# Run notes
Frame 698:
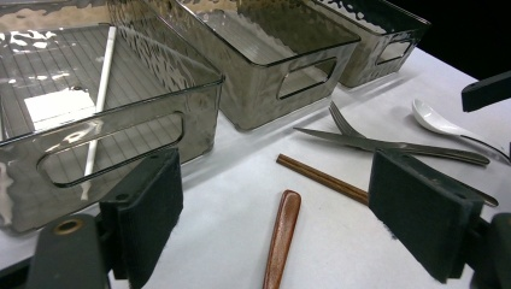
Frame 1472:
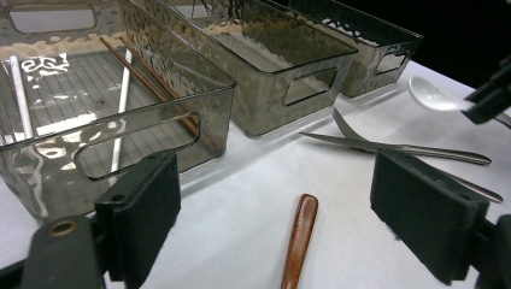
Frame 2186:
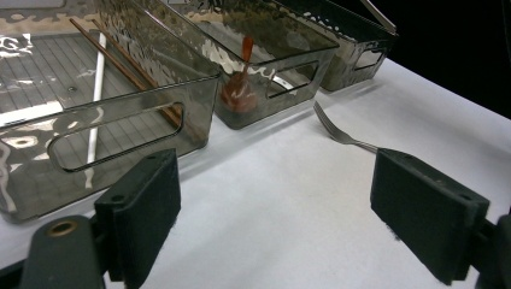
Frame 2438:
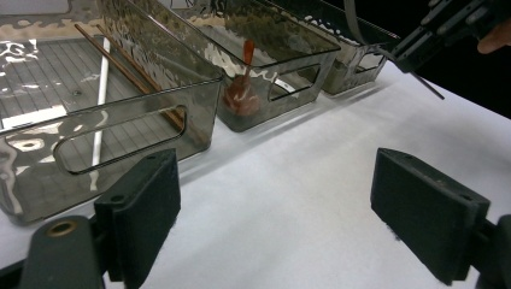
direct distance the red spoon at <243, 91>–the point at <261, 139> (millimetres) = 59
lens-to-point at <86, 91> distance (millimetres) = 268
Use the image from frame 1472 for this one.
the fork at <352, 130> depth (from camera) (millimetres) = 301
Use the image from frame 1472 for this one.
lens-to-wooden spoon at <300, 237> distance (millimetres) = 192
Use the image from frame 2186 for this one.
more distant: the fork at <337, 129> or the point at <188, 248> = fork at <337, 129>
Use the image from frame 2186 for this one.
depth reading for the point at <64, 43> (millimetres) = 313
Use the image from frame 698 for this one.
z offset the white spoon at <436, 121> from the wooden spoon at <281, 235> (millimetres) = 132
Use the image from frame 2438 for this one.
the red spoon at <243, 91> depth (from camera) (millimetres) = 241
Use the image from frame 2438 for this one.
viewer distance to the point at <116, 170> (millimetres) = 183
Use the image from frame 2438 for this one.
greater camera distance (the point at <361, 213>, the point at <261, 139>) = point at <261, 139>
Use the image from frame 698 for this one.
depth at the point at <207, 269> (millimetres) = 168
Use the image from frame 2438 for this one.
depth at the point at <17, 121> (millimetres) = 220
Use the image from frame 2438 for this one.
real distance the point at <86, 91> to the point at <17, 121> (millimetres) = 65
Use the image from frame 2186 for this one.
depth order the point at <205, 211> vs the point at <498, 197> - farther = point at <498, 197>
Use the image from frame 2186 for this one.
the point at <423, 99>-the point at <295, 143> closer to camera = point at <295, 143>
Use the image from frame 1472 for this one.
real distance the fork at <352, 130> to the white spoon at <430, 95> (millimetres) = 108
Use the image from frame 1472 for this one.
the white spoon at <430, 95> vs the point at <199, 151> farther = white spoon at <430, 95>
